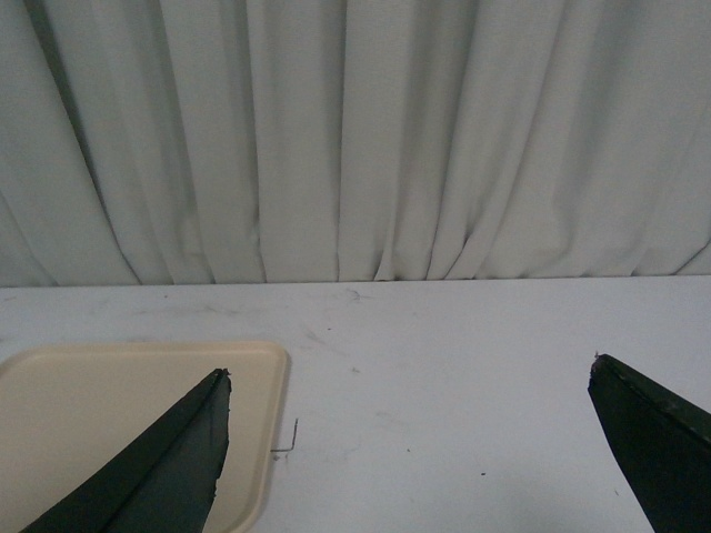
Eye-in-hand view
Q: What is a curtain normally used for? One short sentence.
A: It is normally used to block light or give privacy.
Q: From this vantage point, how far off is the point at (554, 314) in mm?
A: ~557 millimetres
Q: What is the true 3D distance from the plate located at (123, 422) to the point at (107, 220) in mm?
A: ~271 millimetres
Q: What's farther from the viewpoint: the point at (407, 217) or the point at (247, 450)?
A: The point at (407, 217)
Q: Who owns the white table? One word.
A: Unknown
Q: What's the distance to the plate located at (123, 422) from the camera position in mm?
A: ~413 millimetres
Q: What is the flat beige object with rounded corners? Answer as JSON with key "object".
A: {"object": "tray"}
